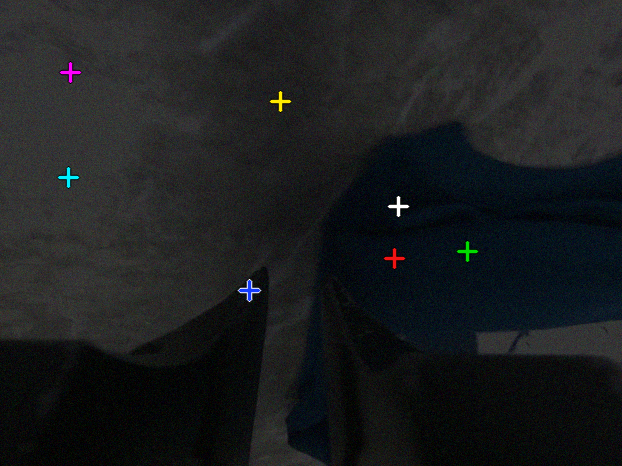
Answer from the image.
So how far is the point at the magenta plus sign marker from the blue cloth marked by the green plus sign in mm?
about 175 millimeters
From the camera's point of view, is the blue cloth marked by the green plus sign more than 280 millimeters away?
nope
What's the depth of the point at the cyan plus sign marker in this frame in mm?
about 137 millimeters
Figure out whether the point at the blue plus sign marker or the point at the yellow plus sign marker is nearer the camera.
the point at the blue plus sign marker
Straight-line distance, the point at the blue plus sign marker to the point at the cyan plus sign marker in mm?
about 80 millimeters
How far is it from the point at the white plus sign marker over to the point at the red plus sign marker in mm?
about 25 millimeters
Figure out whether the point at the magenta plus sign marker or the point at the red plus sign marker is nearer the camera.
the point at the magenta plus sign marker
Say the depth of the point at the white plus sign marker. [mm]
about 178 millimeters
